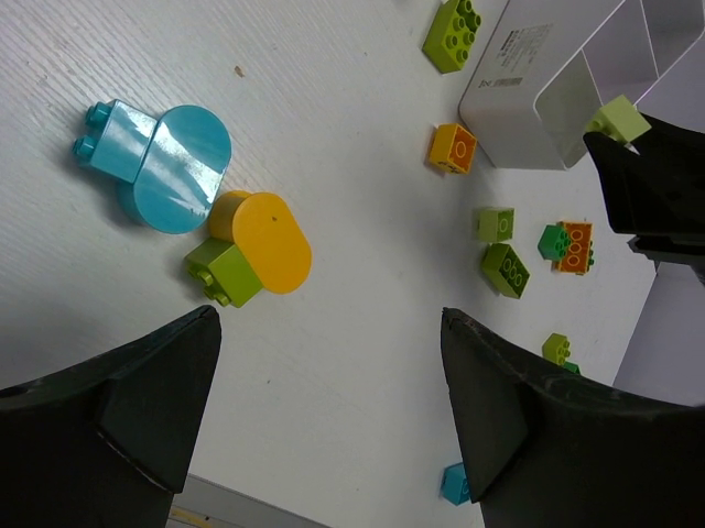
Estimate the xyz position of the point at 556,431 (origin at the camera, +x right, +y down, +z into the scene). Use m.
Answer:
(0.033, 0.026, 0.067)

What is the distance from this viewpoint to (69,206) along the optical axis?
0.677 ft

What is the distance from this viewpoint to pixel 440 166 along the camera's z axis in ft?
1.198

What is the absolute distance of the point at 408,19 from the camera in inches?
12.77

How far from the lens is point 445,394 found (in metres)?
0.444

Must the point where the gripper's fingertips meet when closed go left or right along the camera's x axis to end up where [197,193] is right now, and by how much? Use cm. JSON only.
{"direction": "left", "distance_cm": 6.7}

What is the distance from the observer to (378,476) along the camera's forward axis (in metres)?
0.395

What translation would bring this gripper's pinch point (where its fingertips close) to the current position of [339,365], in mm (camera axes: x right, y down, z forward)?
(2, 60, 190)

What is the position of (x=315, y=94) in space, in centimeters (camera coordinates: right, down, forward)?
(-1.9, -11.4, 28.3)

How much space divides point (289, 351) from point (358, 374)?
77 millimetres

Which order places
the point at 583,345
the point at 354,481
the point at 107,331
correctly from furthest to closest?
1. the point at 583,345
2. the point at 354,481
3. the point at 107,331

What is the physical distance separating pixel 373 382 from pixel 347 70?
0.245 m

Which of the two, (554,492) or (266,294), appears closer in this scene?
(554,492)

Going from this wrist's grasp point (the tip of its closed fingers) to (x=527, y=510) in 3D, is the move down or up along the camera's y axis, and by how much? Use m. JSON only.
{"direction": "down", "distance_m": 0.028}

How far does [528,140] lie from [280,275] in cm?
25.2

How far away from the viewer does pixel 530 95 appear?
12.92 inches

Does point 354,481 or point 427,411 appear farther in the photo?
point 427,411

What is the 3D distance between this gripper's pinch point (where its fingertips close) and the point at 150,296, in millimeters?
135

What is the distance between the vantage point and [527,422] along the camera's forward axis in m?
0.077

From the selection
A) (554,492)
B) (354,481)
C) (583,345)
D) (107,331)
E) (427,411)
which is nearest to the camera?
(554,492)

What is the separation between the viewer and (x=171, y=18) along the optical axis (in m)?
0.220

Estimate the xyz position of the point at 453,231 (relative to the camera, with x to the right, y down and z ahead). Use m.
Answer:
(0.102, -0.034, 0.404)

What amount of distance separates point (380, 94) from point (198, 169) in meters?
0.167

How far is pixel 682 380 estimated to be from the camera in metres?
0.806

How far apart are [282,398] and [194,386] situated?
193mm

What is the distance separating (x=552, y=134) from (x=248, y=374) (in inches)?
13.85

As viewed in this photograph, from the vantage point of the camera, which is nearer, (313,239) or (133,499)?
(133,499)
